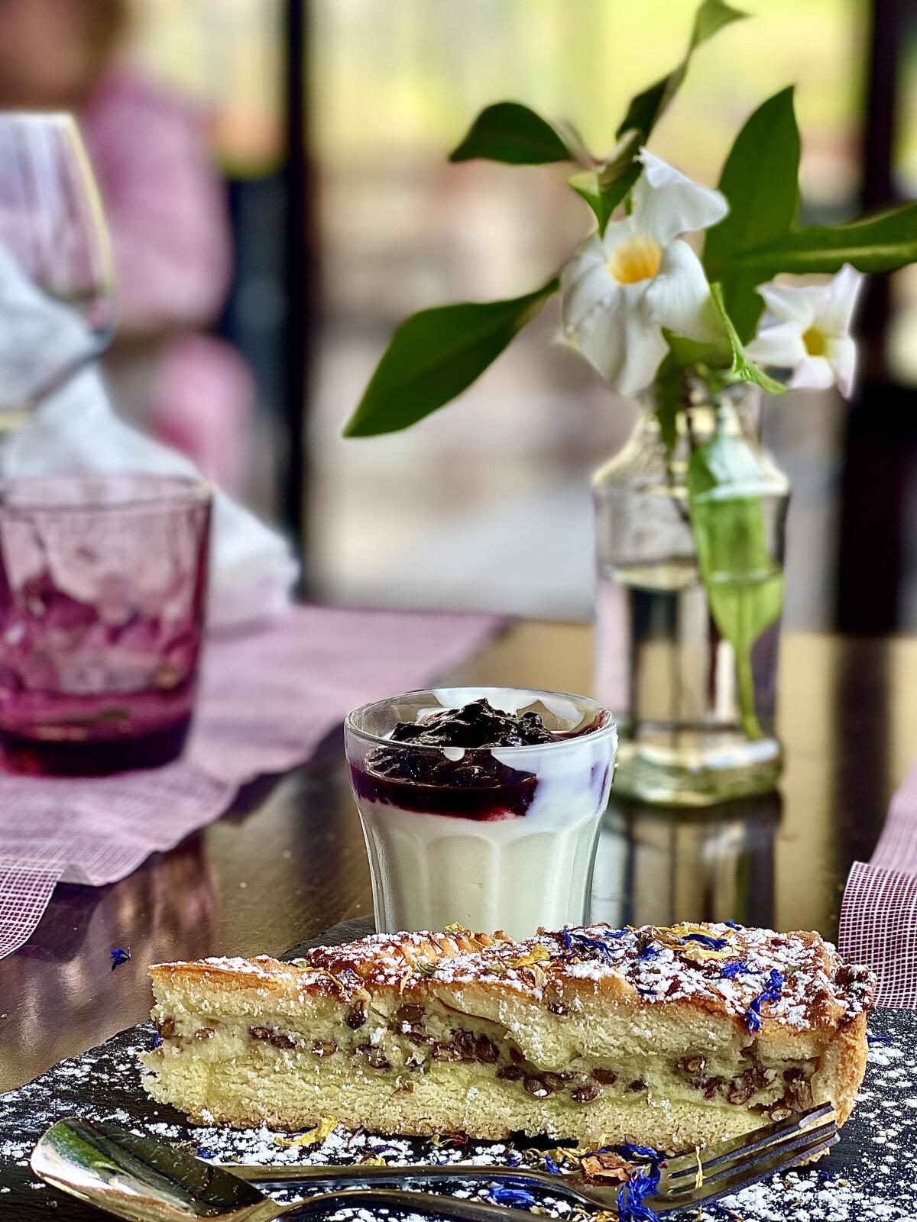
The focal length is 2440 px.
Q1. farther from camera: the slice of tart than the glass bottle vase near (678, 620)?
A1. no

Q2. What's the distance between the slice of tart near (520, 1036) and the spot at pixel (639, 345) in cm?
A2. I'd say 19.3 cm.

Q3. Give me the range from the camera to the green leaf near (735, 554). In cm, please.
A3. I'd estimate 66.0 cm.

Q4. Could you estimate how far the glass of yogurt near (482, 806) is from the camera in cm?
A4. Looks like 54.6 cm.

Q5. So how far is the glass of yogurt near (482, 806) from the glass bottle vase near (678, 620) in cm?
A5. About 14.2 cm.

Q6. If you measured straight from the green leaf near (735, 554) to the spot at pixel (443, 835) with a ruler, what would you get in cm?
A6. Approximately 15.0 cm.

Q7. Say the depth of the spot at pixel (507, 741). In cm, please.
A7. About 54.8 cm.

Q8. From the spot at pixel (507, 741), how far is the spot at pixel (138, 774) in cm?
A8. Around 19.1 cm.

